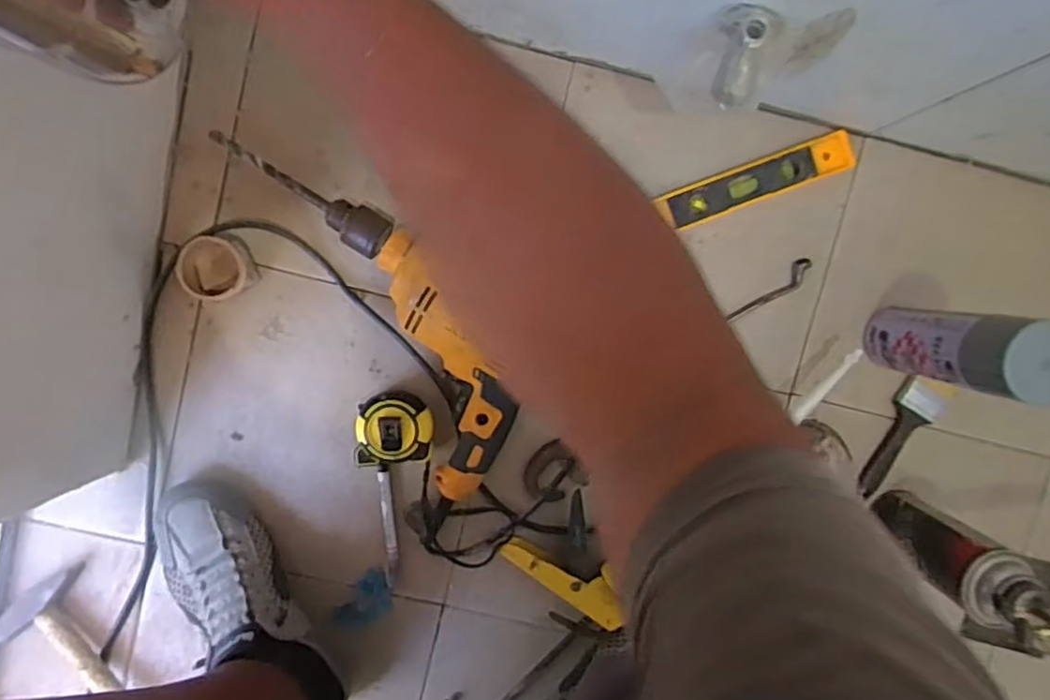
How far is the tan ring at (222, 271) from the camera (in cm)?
61.4
